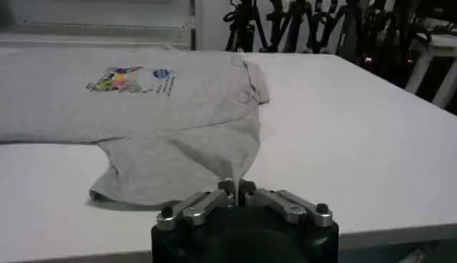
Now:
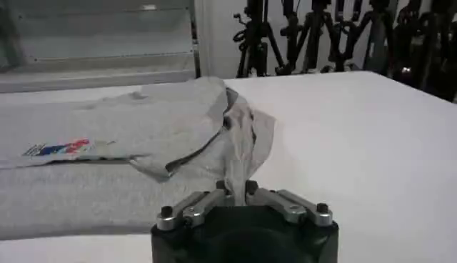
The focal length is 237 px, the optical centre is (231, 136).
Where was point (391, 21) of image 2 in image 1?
[360, 17]
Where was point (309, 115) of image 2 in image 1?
[292, 81]
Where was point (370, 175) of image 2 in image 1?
[334, 118]
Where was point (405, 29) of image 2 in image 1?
[372, 25]
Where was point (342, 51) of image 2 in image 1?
[318, 39]
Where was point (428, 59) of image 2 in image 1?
[388, 53]
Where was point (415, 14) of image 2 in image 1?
[380, 12]
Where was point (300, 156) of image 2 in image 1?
[287, 105]
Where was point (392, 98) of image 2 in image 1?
[355, 75]
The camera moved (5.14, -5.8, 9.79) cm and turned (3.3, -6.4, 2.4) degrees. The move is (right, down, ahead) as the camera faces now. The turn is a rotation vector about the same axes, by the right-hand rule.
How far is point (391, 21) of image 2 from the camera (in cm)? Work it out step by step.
In image 1: (360, 17)
Lens distortion: small
Corrected for the turn = (360, 17) rotated by (-3.3, 6.4, -2.4) degrees = (387, 20)
Disparity in x = 387 - 391 = -4 px, too small to triangulate
Depth by eye ≈ 101.2 cm
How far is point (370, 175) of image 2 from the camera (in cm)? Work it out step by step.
In image 1: (334, 118)
Lens distortion: small
Corrected for the turn = (334, 118) rotated by (-3.3, 6.4, -2.4) degrees = (366, 126)
Disparity in y = 126 - 175 = -49 px
Pixels from centre = 126 - 136 = -10 px
Depth = (focal length × move down - pixels from centre × move ahead) / disparity = (237 × (-5.8) - (-10) × 9.79) / (-49) = (-1374.6 - (-97.9)) / (-49) = -1276.7 / (-49) = 26.1 cm
